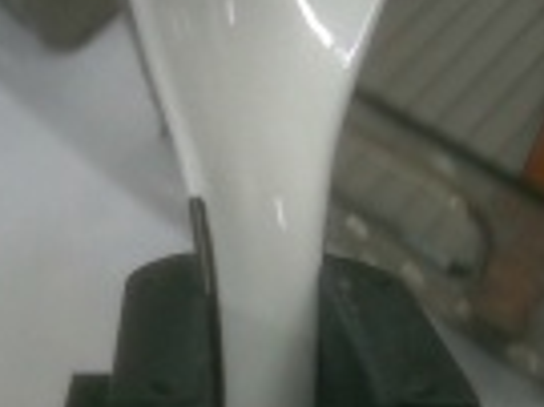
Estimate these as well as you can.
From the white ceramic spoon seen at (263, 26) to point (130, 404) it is 0.036m.
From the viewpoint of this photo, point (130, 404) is 0.071m away.
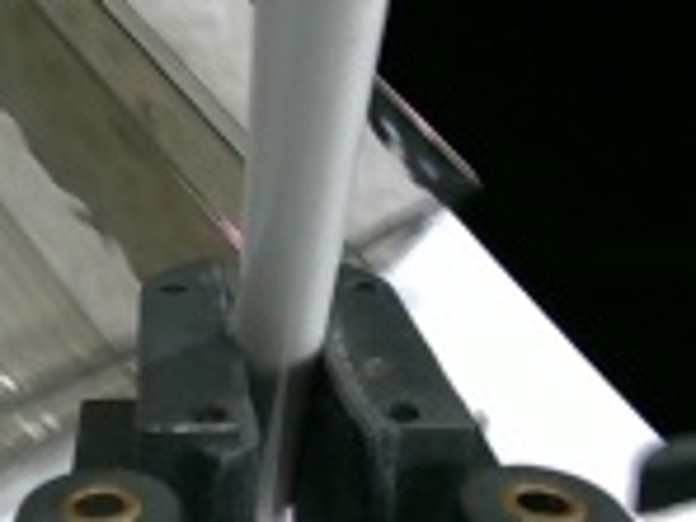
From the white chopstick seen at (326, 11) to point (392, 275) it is 0.478m.
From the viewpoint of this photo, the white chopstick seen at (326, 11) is 0.068m away.
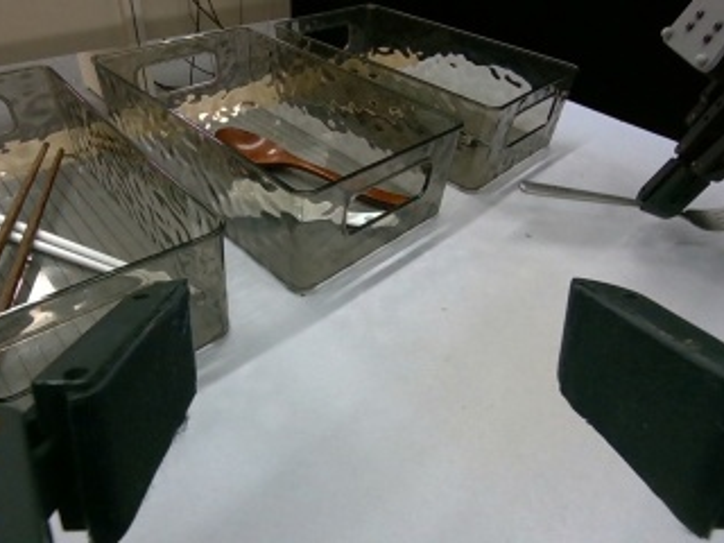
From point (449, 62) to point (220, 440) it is 0.465m.
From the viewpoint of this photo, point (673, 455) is 0.073m away.
